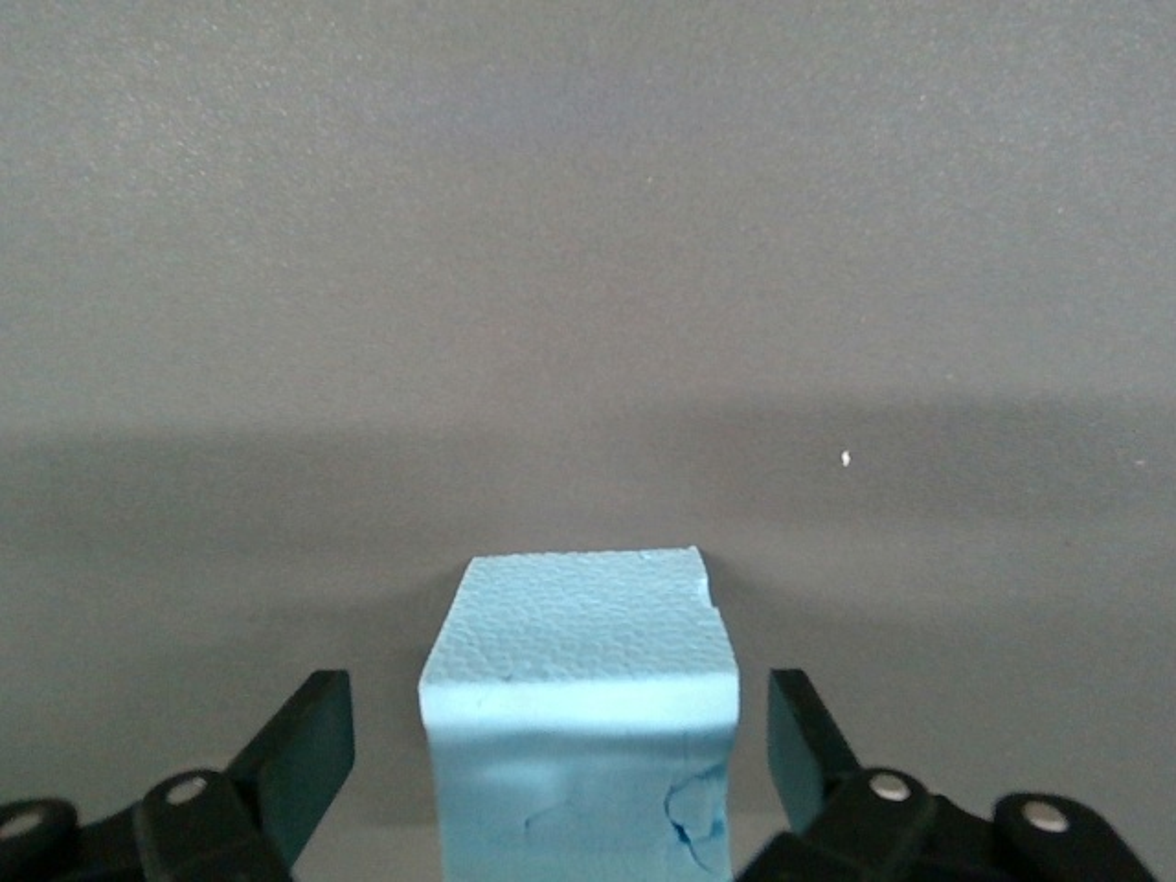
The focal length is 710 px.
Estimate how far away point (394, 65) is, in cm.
15.6
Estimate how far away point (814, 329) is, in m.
0.171
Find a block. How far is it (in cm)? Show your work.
Location: (581, 675)
Opposite edges: (423, 714), (737, 714)
Size in pixels = 737 - 423 = 314 px
Physical size: about 5.5 cm
Distance = focal length * physical size / size in pixels = 710 * 5.5 / 314 = 12.4 cm
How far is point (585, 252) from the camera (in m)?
0.166
